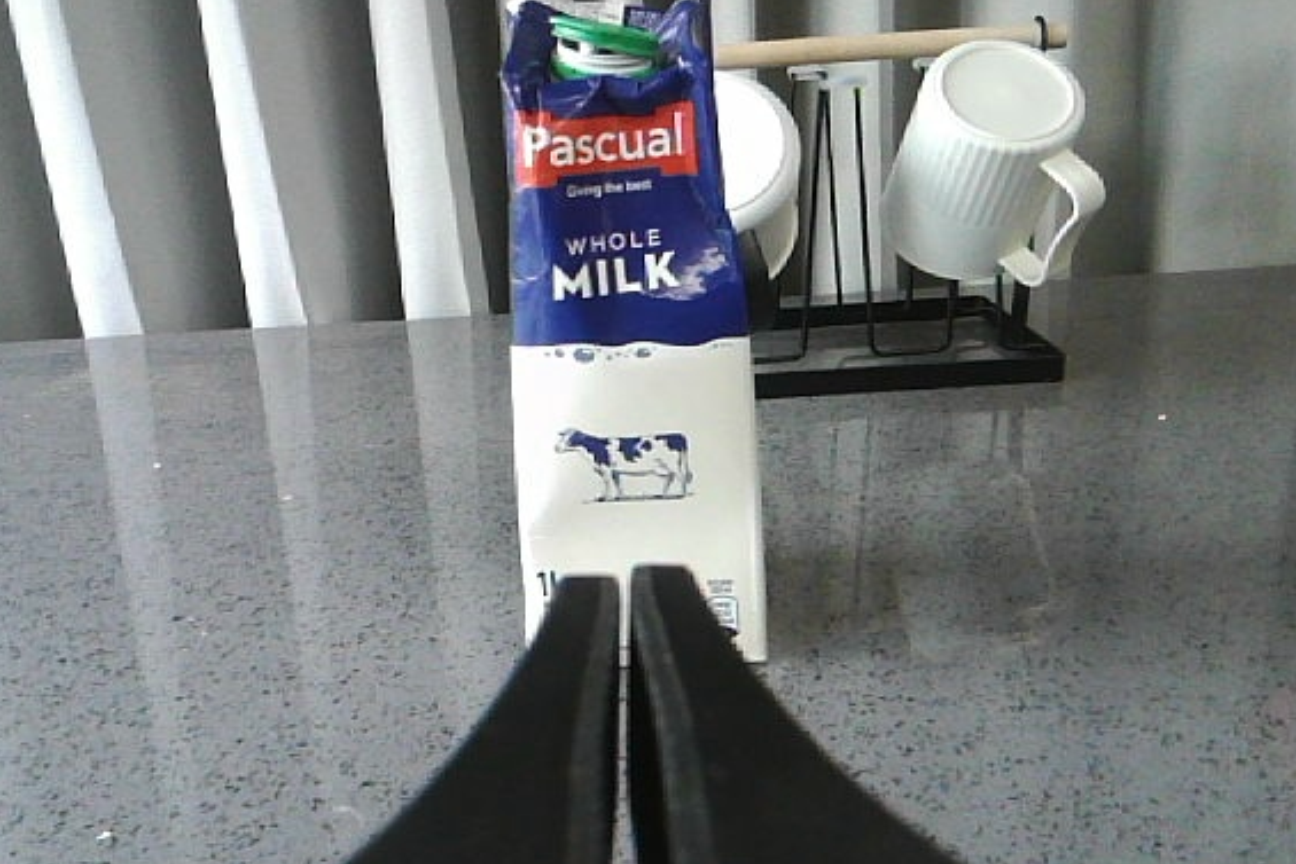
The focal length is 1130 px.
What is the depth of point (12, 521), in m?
0.492
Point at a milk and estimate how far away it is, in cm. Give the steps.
Position in the image: (625, 347)
Edges: (514, 337), (745, 325)
Size in pixels = sqrt((745 - 514)**2 + (337 - 325)**2) = 231 px
Physical size ~ 6.4 cm
Depth = focal length * physical size / size in pixels = 1130 * 6.4 / 231 = 31.3 cm
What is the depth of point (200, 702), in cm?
35.2
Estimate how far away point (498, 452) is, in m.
0.533
